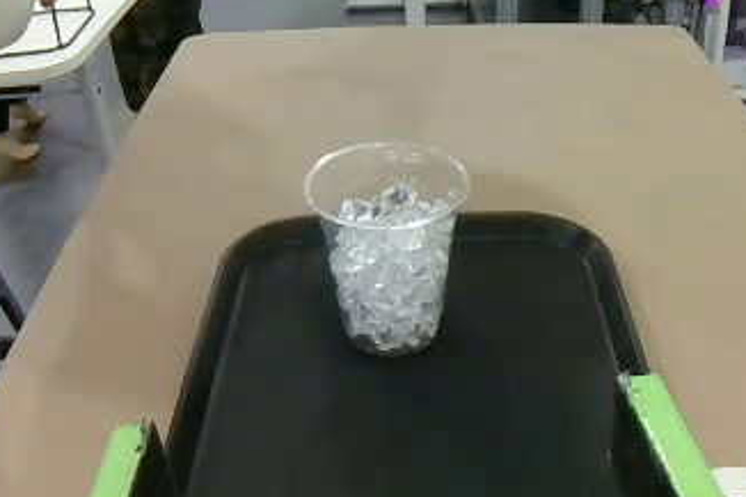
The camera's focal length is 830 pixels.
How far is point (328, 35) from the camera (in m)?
0.922
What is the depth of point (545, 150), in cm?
69.7
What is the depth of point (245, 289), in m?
0.544
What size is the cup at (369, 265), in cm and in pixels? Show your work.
Physical span ≈ 12.0 cm
Opposite edges: (353, 340), (397, 144)
Span in the image = √((397 − 353)² + (340 − 144)²) = 201 px
